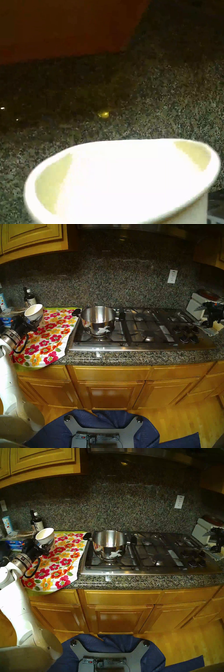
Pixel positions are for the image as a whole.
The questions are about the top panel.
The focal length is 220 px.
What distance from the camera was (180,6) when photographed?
0.69m

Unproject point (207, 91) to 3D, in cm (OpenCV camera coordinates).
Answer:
(29.3, -7.0, 64.7)

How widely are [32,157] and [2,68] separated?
0.762ft

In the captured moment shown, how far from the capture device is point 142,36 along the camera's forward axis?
0.64 meters

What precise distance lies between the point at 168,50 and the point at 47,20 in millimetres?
357

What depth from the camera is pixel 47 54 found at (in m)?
0.56

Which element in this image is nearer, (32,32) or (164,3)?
(32,32)

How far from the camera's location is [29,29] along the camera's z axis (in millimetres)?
451

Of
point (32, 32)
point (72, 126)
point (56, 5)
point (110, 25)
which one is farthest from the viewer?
point (72, 126)

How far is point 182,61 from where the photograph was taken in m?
0.65

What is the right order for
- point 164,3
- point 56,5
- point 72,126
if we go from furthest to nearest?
point 164,3, point 72,126, point 56,5

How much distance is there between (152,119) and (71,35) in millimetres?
291

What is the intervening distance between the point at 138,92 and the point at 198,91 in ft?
0.63

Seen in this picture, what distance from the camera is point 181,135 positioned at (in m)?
0.60

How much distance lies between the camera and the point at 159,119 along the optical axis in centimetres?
59.7

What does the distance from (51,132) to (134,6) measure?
13.31 inches

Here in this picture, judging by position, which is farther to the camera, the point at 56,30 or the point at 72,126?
the point at 72,126

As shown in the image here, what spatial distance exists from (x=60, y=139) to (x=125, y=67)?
0.26m

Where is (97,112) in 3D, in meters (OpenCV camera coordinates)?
(-0.038, -0.002, 0.568)

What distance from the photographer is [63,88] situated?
0.56 metres

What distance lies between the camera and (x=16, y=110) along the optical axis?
532 millimetres

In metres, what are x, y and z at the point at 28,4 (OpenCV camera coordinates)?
(-0.142, -0.184, 0.377)

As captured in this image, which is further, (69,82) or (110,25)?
(69,82)
